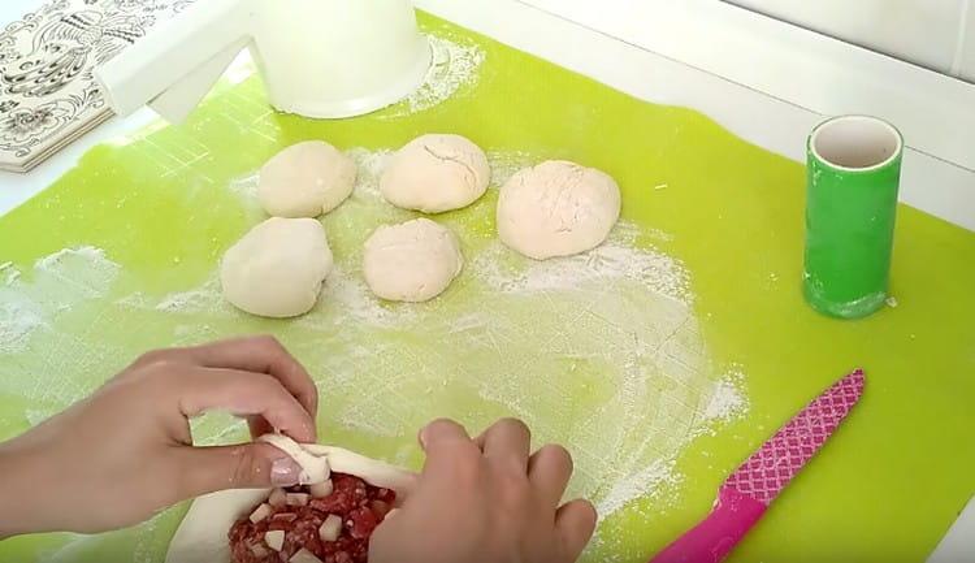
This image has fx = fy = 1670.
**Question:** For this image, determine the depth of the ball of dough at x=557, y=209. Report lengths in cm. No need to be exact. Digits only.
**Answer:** 97

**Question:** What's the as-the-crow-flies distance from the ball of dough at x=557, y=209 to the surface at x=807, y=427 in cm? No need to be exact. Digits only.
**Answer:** 21

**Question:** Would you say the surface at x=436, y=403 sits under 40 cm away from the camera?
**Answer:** no

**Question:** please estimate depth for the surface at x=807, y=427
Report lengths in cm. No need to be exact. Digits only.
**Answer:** 85

